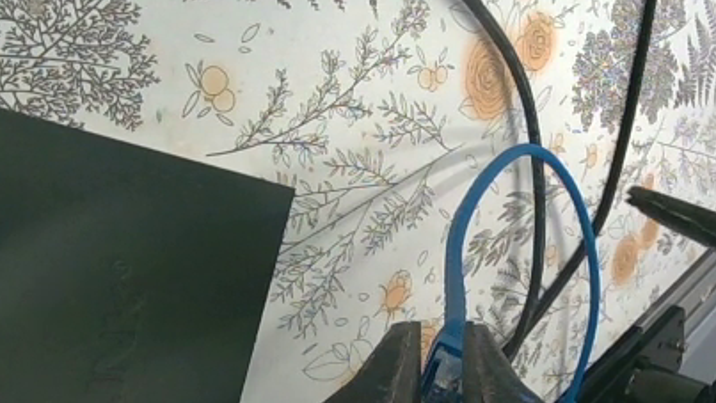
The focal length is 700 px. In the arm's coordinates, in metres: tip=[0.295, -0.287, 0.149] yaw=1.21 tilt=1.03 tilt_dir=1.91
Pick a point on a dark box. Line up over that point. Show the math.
Dark box: pixel (82, 283)
Spot straight below the gripper: (179, 251)
Gap right in the image ≈ -0.029 m
Gap up in the image ≈ -0.003 m
Image right, in the arm's axes = (cos(yaw), sin(yaw)) = (cos(1.21), sin(1.21)) = (0.353, 0.936)
Image up, in the arm's axes = (-sin(yaw), cos(yaw)) = (-0.936, 0.353)
Move = gap right × image right + gap up × image up = -0.029 × (0.353, 0.936) + (-0.003) × (-0.936, 0.353) = (-0.007, -0.028) m
New position = tip + move = (0.295, -0.287) + (-0.007, -0.028) = (0.288, -0.315) m
Length of the move = √((-0.007)² + (-0.028)²) = 0.029 m
Already lined up (within 0.02 m)? 0.029 ≥ 0.02, so no
